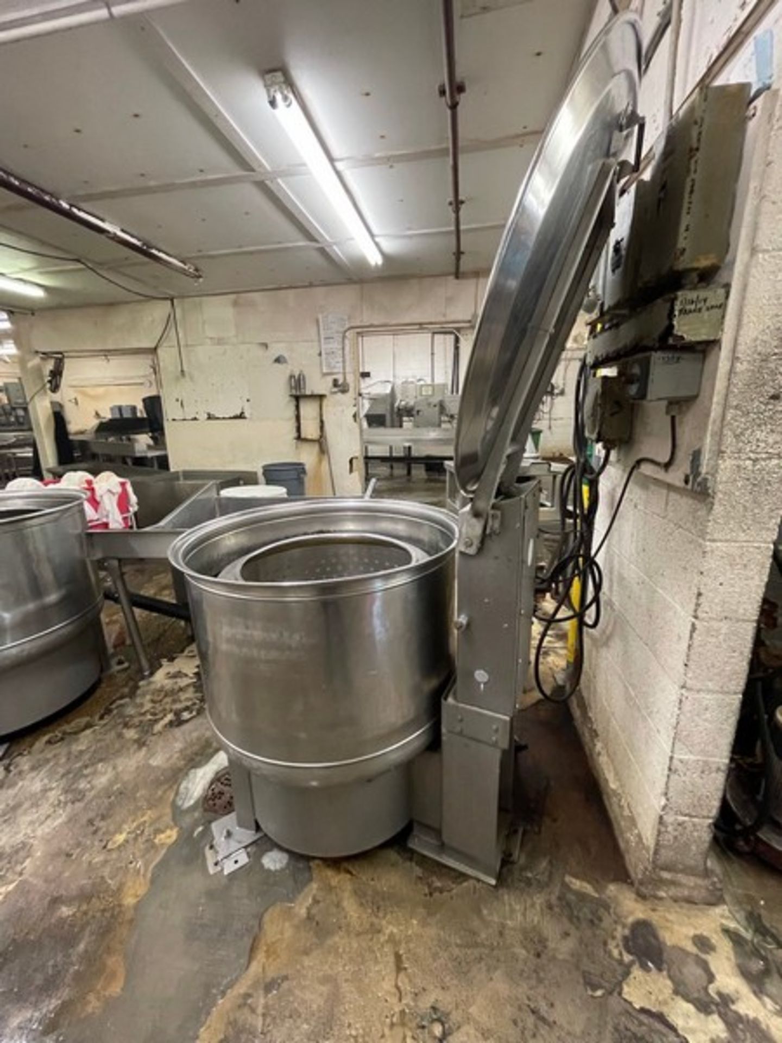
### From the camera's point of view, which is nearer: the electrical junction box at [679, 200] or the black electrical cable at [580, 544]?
the electrical junction box

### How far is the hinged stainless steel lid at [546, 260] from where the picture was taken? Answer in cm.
87.4 centimetres

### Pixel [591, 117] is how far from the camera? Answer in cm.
78.9 centimetres

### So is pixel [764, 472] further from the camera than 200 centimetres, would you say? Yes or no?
no

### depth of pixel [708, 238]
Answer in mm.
1007 millimetres

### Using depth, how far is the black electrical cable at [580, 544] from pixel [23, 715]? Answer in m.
2.031 metres

